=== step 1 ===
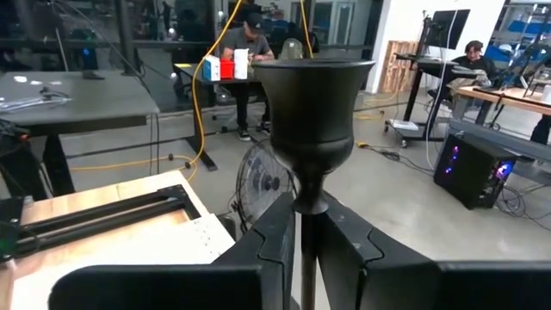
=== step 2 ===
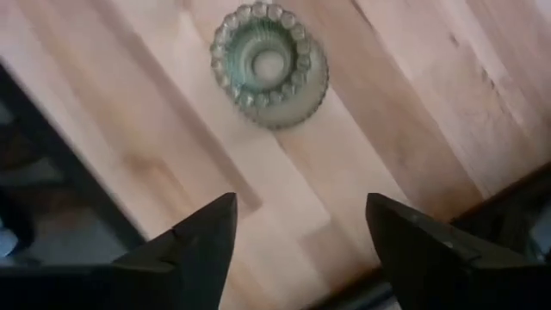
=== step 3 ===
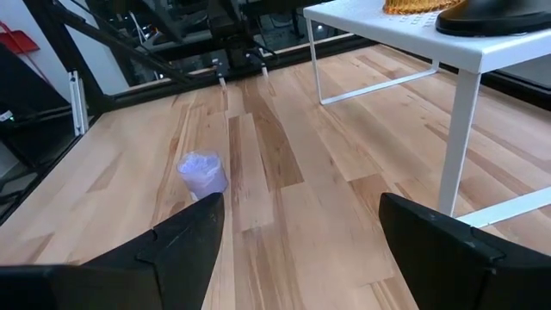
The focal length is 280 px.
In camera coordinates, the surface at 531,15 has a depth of 0.5 feet.
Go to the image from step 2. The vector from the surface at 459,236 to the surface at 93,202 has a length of 0.8 feet.
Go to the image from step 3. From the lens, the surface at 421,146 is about 1.1 feet away.
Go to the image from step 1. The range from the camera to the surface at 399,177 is 8.9 feet.
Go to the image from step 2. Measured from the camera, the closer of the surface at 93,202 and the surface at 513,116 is the surface at 513,116.
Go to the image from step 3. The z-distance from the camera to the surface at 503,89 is 1.4 feet.
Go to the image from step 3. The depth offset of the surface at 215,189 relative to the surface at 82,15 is -0.9 feet.
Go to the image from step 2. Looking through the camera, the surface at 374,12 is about 0.6 feet away.
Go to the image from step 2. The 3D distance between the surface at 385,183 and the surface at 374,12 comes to 0.4 feet.
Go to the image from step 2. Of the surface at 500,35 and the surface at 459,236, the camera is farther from the surface at 500,35.
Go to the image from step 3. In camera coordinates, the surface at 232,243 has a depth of 0.9 feet.
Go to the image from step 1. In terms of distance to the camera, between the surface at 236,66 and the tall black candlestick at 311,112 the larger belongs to the surface at 236,66.
